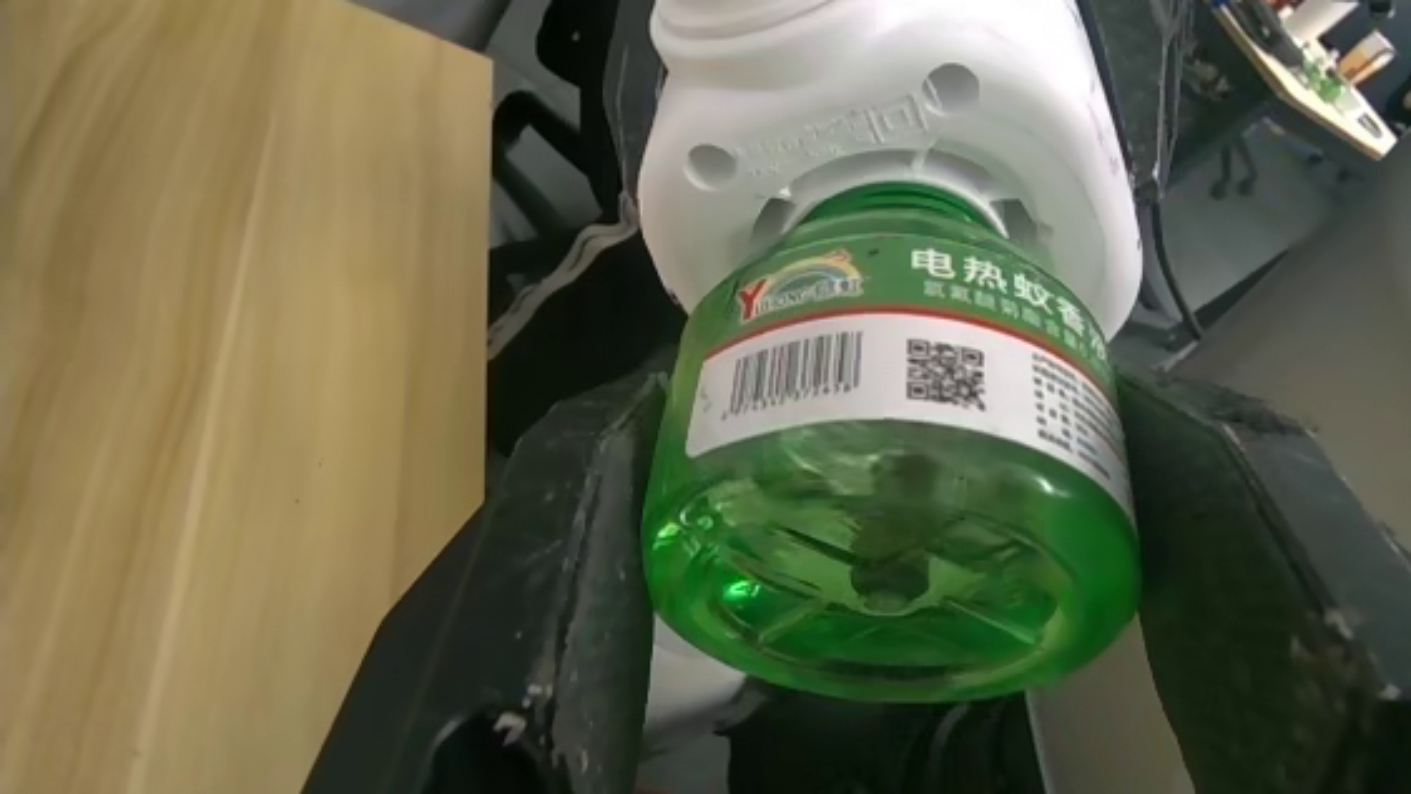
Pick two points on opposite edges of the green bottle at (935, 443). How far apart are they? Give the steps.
True span ≈ 3.7 cm
Edge pixels: (659, 443), (1121, 443)
Span in pixels = 1121 - 659 = 462 px
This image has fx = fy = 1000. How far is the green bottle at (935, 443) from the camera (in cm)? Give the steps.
Distance = focal length · true span / span in pixels = 1000 · 3.7 / 462 = 8.0 cm
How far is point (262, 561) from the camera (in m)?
0.29
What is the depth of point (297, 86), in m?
0.42
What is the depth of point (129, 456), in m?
0.29
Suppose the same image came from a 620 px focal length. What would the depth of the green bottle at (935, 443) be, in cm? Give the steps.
Distance = focal length · true span / span in pixels = 620 · 3.7 / 462 = 5.0 cm
